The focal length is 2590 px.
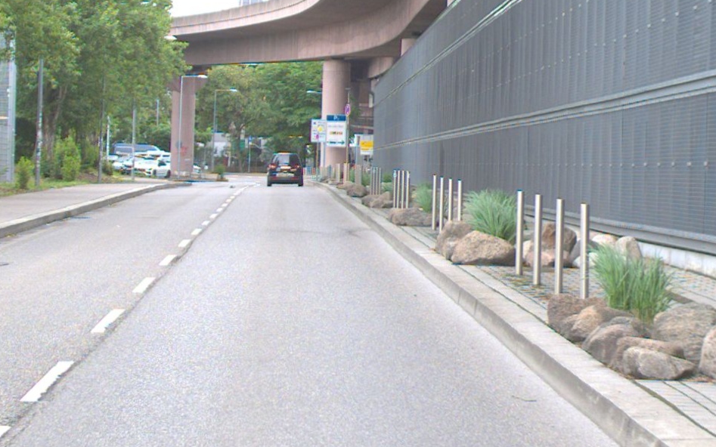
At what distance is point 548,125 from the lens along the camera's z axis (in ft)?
170

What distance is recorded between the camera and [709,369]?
51.8ft

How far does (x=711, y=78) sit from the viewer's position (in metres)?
30.3

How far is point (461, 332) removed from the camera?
22.2 metres

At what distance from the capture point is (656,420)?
13422 millimetres

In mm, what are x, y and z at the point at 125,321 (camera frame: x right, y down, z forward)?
(-2137, 894, 23810)

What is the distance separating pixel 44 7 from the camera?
2829 inches

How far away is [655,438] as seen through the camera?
1284cm

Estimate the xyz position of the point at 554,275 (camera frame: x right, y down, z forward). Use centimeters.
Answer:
(194, 52, 2562)

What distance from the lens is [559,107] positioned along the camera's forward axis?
1952 inches

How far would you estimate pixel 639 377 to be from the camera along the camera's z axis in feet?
52.7
